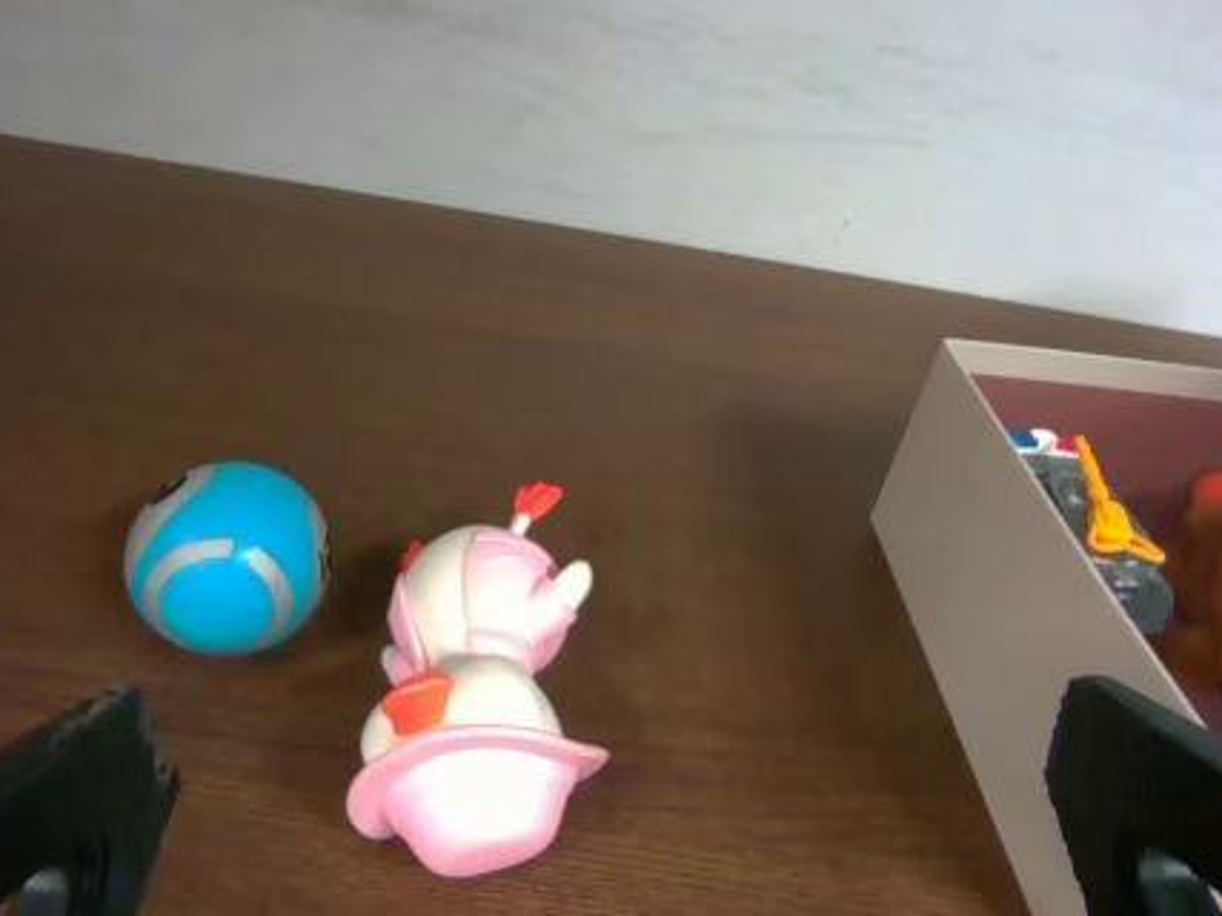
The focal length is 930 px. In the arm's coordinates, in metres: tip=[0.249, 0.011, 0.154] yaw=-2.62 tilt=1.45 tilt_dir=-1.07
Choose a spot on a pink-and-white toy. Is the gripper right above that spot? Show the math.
Pink-and-white toy: pixel (473, 771)
Where the gripper would land: below the picture
Offset right in the picture ≈ -0.015 m
Offset up in the picture ≈ 0.080 m
Picture right, in the arm's axes = (cos(yaw), sin(yaw)) = (cos(-2.62), sin(-2.62)) = (-0.867, -0.498)
Picture up, in the arm's axes = (-sin(yaw), cos(yaw)) = (0.498, -0.867)
Move = offset right * picture right + offset up * picture up = -0.015 * (-0.867, -0.498) + 0.080 * (0.498, -0.867) = (0.053, -0.062) m
Goal = tip + move = (0.249, 0.011) + (0.053, -0.062) = (0.302, -0.051) m
Length of the move = sqrt(0.053^2 + (-0.062)^2) = 0.082 m
Lined up (within 0.02 m)? 0.082 >= 0.02, so no
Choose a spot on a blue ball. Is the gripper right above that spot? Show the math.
Blue ball: pixel (230, 533)
Where the gripper would land: below the picture
Offset right in the picture ≈ -0.094 m
Offset up in the picture ≈ 0.140 m
Picture right, in the arm's axes = (cos(yaw), sin(yaw)) = (cos(-2.62), sin(-2.62)) = (-0.867, -0.498)
Picture up, in the arm's axes = (-sin(yaw), cos(yaw)) = (0.498, -0.867)
Move = offset right * picture right + offset up * picture up = -0.094 * (-0.867, -0.498) + 0.140 * (0.498, -0.867) = (0.151, -0.075) m
Goal = tip + move = (0.249, 0.011) + (0.151, -0.075) = (0.400, -0.064) m
Length of the move = sqrt(0.151^2 + (-0.075)^2) = 0.169 m
Lined up (within 0.02 m)? 0.169 >= 0.02, so no
